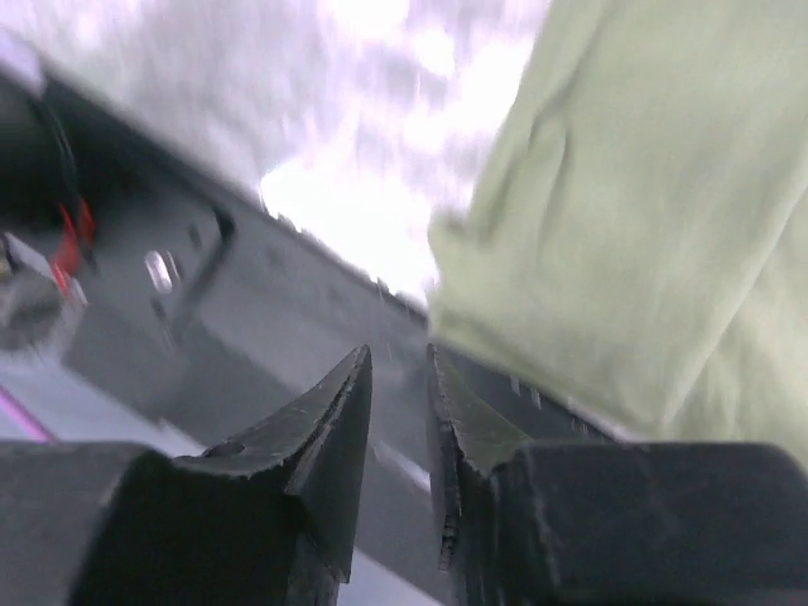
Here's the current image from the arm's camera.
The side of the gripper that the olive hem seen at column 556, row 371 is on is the right.
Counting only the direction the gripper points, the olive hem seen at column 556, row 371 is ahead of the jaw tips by 3.7 centimeters.
